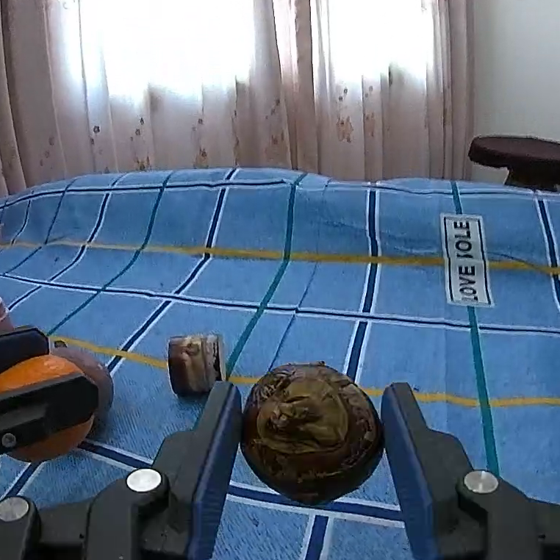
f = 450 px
Input: If a cloth were dragged sideways across the view toward the left, which would be the final one it met, the dark stool at pixel x=531, y=159 or the dark brown wrinkled round fruit at pixel x=312, y=437?
Output: The dark brown wrinkled round fruit
Input: To shove the dark stool at pixel x=531, y=159 toward the middle of the image, which side of it do you press on, left or right?
Output: Right
Input: To touch the dark brown wrinkled round fruit at pixel x=312, y=437, would the camera have to travel farther than the dark stool at pixel x=531, y=159 is from it?
Output: No
